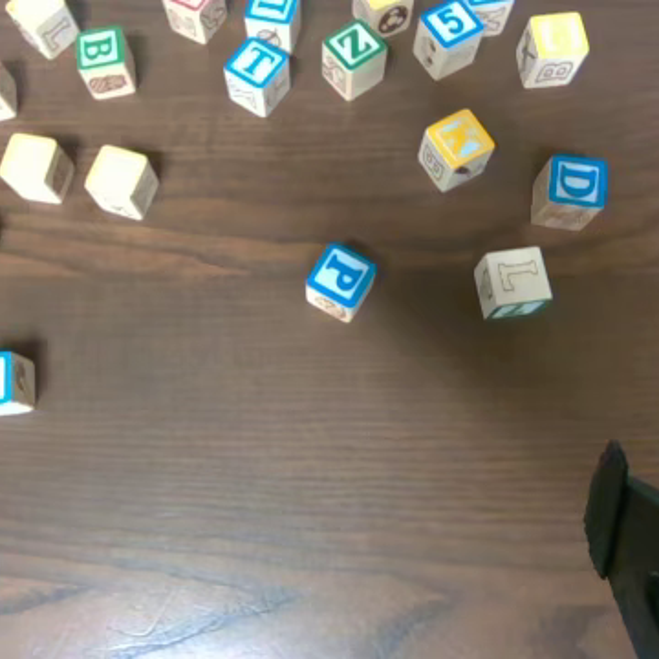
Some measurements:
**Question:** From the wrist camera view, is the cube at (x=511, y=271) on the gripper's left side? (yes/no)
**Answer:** no

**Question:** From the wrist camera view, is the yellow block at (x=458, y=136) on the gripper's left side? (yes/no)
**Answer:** no

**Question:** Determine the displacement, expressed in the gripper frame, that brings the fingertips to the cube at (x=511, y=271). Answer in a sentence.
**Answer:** You'd move 12.5 cm right, 3.4 cm down and 23.1 cm forward.

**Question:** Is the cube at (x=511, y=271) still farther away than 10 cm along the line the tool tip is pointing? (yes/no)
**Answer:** yes

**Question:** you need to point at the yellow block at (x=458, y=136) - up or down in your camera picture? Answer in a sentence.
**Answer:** Move up in the image.

